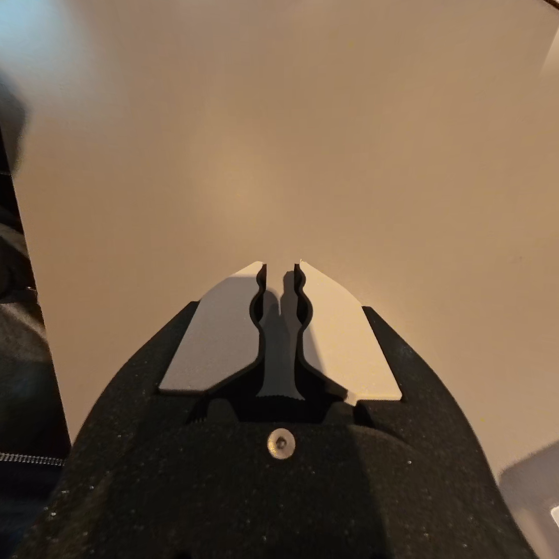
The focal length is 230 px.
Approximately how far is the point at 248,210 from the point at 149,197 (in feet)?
0.276

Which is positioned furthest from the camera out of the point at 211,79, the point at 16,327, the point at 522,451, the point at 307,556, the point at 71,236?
the point at 211,79

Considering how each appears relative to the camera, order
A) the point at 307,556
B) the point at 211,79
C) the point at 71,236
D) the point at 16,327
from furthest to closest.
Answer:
the point at 211,79 → the point at 71,236 → the point at 16,327 → the point at 307,556

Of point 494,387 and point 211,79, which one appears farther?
point 211,79

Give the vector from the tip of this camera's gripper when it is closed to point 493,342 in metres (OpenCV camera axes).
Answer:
(0.142, 0.050, 0.012)

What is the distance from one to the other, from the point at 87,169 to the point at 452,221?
30.2 cm

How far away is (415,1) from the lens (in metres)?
0.233

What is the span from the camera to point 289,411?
152mm

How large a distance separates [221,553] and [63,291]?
0.211 m

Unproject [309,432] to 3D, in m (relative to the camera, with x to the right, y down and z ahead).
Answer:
(0.007, 0.034, 0.052)

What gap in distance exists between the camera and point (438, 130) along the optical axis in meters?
0.197

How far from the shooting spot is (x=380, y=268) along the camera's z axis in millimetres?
171

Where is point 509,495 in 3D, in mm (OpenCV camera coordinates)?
(134, 125, 136)

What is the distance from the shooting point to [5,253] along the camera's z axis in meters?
0.179

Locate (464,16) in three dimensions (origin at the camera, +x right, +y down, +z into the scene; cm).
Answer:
(17.8, -25.2, 22.5)

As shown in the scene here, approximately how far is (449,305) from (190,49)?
0.325 meters

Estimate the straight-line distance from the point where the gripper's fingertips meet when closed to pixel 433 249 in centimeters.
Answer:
11.8

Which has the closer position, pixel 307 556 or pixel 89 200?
pixel 307 556

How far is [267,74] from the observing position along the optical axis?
219 millimetres

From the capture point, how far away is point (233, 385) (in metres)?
0.067

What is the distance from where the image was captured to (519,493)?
0.446 feet

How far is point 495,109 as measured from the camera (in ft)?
0.654

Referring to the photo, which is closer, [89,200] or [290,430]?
[290,430]

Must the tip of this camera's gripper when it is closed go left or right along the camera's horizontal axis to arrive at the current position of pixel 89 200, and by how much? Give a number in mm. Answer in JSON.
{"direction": "left", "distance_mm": 158}

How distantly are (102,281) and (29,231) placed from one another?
0.081 meters

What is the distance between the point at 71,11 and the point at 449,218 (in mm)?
432

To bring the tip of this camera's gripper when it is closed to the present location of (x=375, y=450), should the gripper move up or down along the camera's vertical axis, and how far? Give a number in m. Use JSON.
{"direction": "down", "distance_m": 0.044}
